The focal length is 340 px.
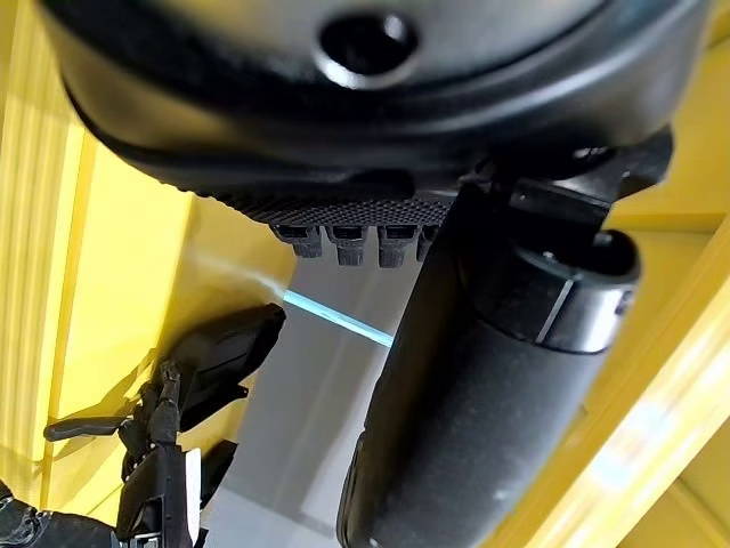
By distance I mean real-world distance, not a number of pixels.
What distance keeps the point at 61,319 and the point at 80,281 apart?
37 millimetres

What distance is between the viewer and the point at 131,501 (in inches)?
11.47

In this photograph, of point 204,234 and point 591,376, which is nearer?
point 591,376

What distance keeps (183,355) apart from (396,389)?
0.391 m

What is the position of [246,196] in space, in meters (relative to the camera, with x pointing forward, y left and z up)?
(0.081, 0.032, 0.021)

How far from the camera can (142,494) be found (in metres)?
0.290

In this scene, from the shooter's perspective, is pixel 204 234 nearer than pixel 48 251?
No

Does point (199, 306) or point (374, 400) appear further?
point (199, 306)

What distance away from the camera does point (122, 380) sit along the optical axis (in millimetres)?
335

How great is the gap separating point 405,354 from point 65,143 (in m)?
0.275

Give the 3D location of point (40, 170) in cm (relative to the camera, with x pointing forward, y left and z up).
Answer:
(22.7, 22.6, 7.8)

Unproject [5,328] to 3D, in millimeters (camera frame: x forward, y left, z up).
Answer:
(264, 291, -31)

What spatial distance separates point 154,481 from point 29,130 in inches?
10.99

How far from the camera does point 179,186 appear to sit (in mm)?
72

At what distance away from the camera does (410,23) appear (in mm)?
43

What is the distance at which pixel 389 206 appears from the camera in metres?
0.085

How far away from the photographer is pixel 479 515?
0.072m

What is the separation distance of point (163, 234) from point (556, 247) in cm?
33.3

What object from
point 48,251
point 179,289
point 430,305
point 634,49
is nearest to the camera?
point 634,49

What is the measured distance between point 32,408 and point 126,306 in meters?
0.103

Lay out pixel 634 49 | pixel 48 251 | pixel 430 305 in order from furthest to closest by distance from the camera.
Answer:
pixel 48 251
pixel 430 305
pixel 634 49

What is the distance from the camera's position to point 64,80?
5.7 cm

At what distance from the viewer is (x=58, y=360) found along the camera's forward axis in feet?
0.875
